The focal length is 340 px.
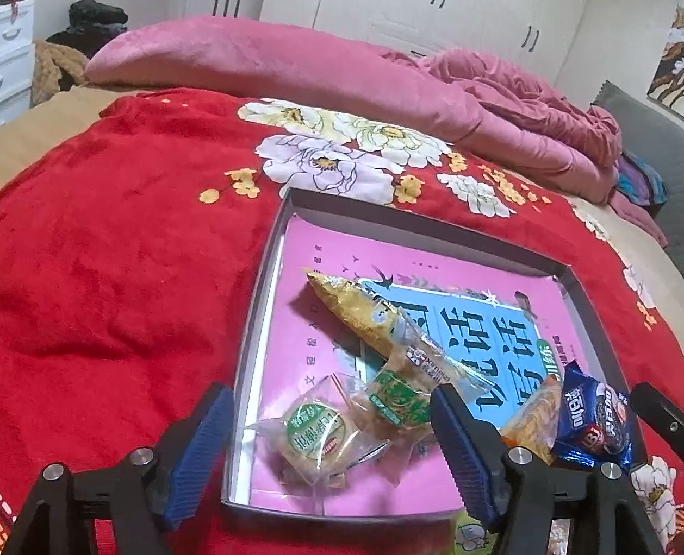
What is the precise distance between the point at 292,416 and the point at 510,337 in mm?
193

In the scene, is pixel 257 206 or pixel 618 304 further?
pixel 618 304

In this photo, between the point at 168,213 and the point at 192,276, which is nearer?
the point at 192,276

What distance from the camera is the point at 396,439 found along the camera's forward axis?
14.0 cm

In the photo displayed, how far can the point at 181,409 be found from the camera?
145mm

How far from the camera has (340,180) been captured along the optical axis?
0.331 metres

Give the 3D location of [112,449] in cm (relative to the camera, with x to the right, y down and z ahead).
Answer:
(-10.9, 7.9, 11.6)

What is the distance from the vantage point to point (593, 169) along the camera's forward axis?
2.370 ft

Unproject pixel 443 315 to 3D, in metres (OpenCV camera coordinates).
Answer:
(0.076, 0.028, 0.241)

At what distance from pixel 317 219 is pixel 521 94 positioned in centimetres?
85.5

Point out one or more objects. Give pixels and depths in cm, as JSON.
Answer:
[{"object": "red floral blanket", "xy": [86, 265], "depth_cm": 17.9}]

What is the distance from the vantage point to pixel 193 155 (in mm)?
304

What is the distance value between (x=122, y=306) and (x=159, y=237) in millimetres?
65

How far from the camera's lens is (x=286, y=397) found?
16.6cm

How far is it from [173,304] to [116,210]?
0.369 ft

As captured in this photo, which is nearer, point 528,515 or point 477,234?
point 528,515

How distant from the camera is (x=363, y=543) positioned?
4.68 inches

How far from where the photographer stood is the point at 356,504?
0.135 meters
